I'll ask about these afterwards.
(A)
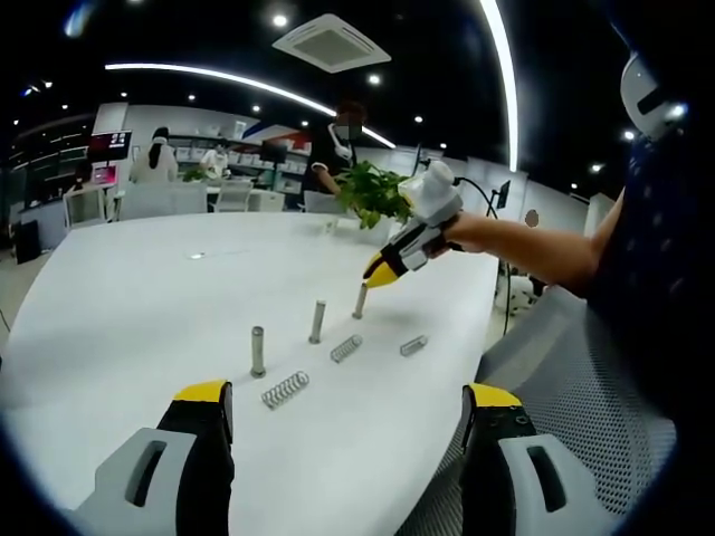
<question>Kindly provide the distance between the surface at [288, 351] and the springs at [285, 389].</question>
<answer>0.063 meters</answer>
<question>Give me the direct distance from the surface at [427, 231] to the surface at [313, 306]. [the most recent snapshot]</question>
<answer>0.213 meters</answer>
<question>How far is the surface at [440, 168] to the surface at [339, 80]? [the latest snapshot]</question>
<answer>4.129 meters</answer>
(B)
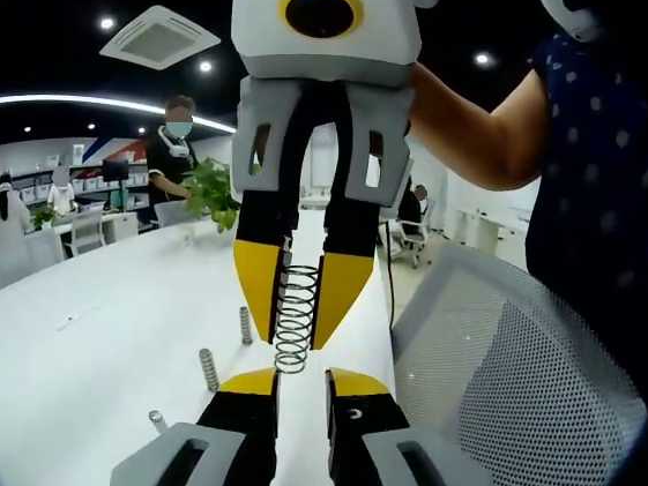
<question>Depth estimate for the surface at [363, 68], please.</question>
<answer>0.087 meters</answer>
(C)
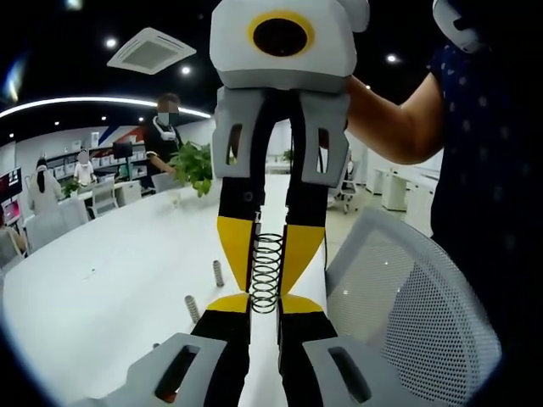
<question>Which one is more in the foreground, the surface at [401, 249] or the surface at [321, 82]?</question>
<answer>the surface at [321, 82]</answer>
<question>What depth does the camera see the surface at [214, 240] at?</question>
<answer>0.519 meters</answer>
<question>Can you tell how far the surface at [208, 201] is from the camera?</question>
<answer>0.950 meters</answer>
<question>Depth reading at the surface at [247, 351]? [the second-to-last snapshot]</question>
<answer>0.298 meters</answer>
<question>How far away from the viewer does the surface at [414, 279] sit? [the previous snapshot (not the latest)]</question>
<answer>2.704 meters</answer>
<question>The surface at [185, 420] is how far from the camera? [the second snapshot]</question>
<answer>0.167 meters</answer>
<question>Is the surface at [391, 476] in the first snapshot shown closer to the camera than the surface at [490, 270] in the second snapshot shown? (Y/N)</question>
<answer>Y</answer>
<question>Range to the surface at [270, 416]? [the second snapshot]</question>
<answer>0.062 meters</answer>
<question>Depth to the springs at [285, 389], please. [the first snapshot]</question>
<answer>0.207 meters</answer>
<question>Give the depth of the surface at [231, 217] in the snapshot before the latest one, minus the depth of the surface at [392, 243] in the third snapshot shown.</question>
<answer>0.584 meters</answer>
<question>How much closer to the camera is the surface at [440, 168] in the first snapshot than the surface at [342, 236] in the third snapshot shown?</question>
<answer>1.955 meters</answer>
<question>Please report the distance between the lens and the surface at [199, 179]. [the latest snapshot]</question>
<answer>0.792 meters</answer>
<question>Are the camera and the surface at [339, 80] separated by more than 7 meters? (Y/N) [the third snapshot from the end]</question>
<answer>N</answer>
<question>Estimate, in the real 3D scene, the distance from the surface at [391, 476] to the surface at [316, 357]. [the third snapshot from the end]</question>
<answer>0.162 meters</answer>
